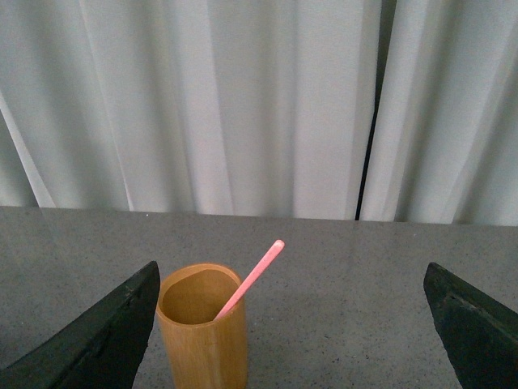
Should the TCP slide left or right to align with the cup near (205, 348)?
Left
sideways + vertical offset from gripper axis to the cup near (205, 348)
5.4 centimetres to the left, 17.8 centimetres down
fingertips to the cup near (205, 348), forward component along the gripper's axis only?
9.7 centimetres
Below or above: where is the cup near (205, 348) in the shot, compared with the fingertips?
Below
